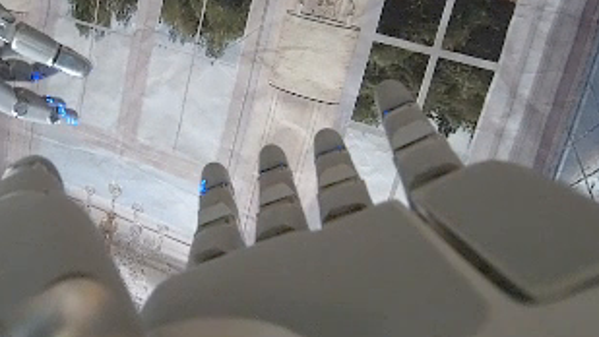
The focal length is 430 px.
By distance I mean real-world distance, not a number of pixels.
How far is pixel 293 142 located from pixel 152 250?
31.9 centimetres

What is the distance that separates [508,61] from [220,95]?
411 mm

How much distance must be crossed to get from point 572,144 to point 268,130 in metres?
0.410

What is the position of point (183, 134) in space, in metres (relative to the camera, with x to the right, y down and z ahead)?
(-0.199, -0.053, 0.703)

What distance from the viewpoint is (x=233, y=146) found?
696 millimetres

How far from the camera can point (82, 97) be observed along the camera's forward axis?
2.338 ft

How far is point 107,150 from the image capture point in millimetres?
726

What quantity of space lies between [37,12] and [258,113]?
0.440m

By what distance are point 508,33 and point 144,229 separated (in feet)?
2.069

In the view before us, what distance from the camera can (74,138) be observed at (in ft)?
2.393

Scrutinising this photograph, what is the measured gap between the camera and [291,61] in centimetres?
66.4

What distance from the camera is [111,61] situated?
2.275ft

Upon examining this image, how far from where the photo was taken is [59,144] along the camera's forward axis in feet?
2.417

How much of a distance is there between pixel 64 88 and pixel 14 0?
0.176m

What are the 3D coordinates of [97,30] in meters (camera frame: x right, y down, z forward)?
(-0.350, -0.221, 0.685)

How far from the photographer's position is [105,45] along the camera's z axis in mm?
689

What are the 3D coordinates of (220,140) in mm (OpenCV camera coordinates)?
(-134, -43, 697)

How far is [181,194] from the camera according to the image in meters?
0.725
